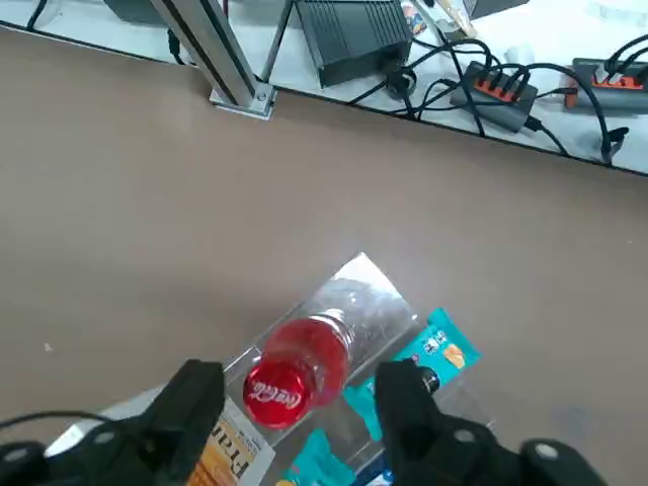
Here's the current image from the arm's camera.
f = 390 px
Say the depth of pixel (624, 211).
(a) 18.8 in (b) 10.0 in
(a) 18.8 in

Check whether the distance from the camera to pixel (164, 181) exceeds 30 in.
(a) No (b) Yes
(a) No

How far does the camera sit from pixel (613, 400)?
(a) 35.4 in (b) 17.7 in (c) 140.6 in (d) 70.5 in
(b) 17.7 in

Camera distance of pixel (216, 267)?
(a) 19.9 in (b) 9.4 in (c) 4.4 in
(a) 19.9 in

distance from camera to pixel (304, 60)?
(a) 4.7 in (b) 44.8 in (c) 10.0 in (d) 21.1 in
(d) 21.1 in

please estimate depth for pixel (161, 204)
(a) 10.7 in (b) 39.5 in (c) 76.1 in (d) 20.5 in
(d) 20.5 in

